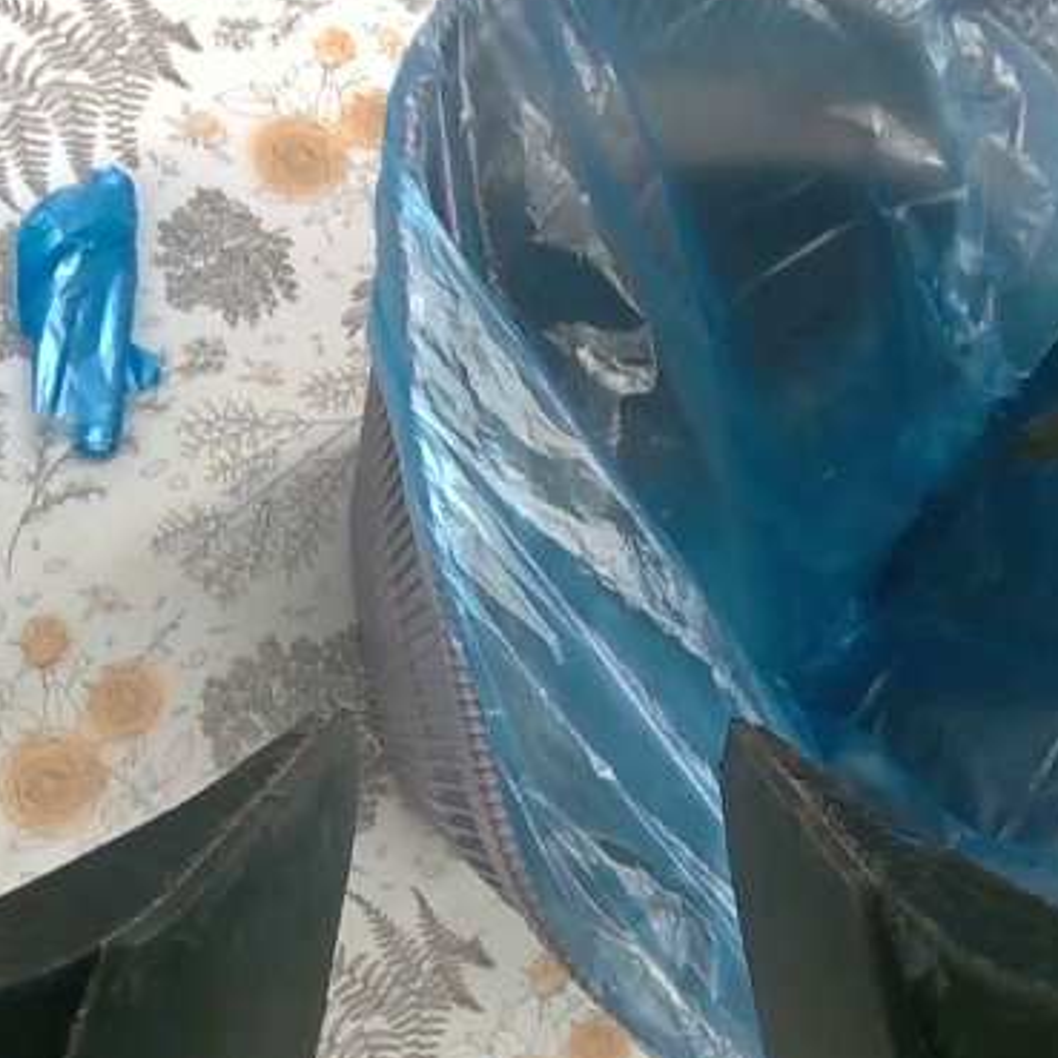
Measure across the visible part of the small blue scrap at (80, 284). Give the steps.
Real span: about 10.6 cm
Edge pixels: (66, 187), (105, 456)
Span in the image = sqrt((105 - 66)^2 + (456 - 187)^2) = 272 px
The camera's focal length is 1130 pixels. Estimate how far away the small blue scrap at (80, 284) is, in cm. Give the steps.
Distance from the camera = focal length * real span / span in the image = 1130 * 10.6 / 272 = 44.0 cm
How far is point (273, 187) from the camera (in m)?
0.496
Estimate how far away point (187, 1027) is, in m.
0.082
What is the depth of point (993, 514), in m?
0.325
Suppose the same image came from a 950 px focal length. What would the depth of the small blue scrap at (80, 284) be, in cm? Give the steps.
Distance from the camera = focal length * real span / span in the image = 950 * 10.6 / 272 = 37.0 cm
